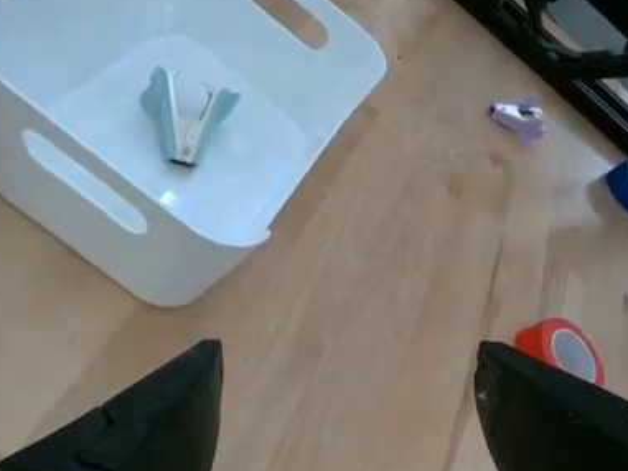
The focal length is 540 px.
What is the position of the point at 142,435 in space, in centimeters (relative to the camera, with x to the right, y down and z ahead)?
(-2.2, 2.5, 6.5)

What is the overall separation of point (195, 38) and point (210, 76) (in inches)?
1.17

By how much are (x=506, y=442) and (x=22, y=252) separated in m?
0.223

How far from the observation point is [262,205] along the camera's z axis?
32.1 cm

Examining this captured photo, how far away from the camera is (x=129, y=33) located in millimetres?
311

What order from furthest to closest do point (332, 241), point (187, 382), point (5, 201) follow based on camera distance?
point (332, 241)
point (5, 201)
point (187, 382)

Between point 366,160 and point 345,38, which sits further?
point 366,160

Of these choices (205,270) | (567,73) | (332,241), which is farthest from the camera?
(567,73)

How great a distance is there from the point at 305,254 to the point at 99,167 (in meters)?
0.156

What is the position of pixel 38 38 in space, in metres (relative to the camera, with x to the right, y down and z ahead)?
(-0.122, -0.087, 0.236)

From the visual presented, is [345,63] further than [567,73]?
No

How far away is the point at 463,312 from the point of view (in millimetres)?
369

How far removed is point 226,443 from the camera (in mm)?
240

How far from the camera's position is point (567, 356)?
14.35 inches

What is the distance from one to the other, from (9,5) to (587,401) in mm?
232

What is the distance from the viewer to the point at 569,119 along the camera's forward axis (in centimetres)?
63.1

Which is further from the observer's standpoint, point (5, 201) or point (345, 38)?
point (345, 38)

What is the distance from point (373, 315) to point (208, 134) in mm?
145

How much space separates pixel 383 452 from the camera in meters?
0.279

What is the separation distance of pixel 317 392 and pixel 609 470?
0.221 metres

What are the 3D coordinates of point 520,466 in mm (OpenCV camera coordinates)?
(34, 39, 88)

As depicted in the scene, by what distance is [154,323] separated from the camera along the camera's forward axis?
0.252 m

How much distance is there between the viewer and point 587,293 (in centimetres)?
46.3
